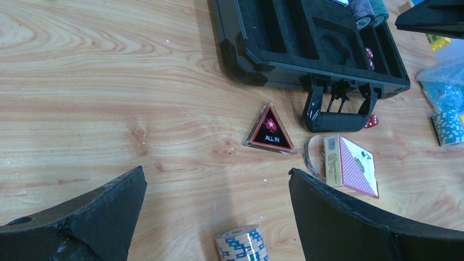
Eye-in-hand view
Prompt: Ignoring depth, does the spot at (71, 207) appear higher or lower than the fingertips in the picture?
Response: The spot at (71, 207) is lower in the picture.

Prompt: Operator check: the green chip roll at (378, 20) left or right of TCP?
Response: Right, as far as I can tell.

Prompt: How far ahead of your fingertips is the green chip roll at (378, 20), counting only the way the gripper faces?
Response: 34.4 cm.

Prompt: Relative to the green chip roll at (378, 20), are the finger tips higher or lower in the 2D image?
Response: In the 2D image, the finger tips appear lower than the green chip roll at (378, 20).

